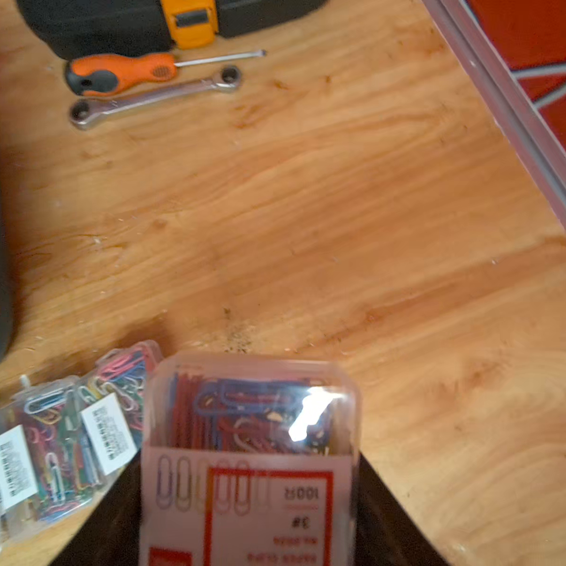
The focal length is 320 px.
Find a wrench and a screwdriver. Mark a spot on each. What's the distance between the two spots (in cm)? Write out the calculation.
Wrench: pixel (89, 111), depth ≈ 24.8 cm
Screwdriver: pixel (99, 75), depth ≈ 23.9 cm
Offset in the image plane ≈ 2.4 cm
Depth offset = 24.8 - 23.9 = 0.9 cm
Straight-line distance = sqrt(offset in the image plane^2 + depth offset^2) = sqrt(2.4^2 + 0.9^2) = 2.6 cm
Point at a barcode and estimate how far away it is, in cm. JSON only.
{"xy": [17, 480], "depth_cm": 17.7}
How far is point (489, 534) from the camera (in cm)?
18.1
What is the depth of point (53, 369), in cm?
21.4
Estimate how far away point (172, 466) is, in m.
0.06
